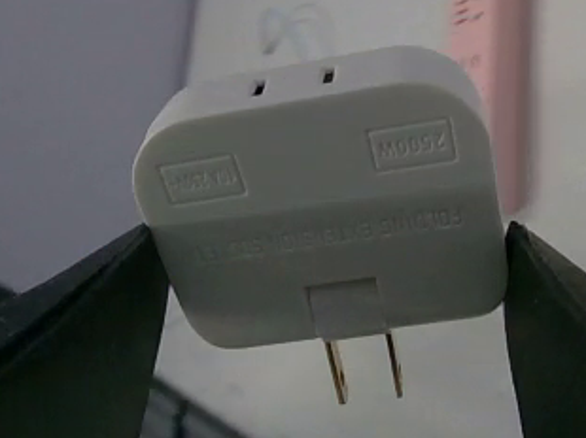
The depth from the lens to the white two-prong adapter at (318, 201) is 5.0 inches.
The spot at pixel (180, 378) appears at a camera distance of 32.8 inches.
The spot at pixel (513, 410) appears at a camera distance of 16.8 inches.
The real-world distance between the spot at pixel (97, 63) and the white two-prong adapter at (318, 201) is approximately 31.2 inches.
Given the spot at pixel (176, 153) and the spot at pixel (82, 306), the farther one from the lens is the spot at pixel (176, 153).
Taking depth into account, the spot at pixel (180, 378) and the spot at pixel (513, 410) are 18.8 inches apart.
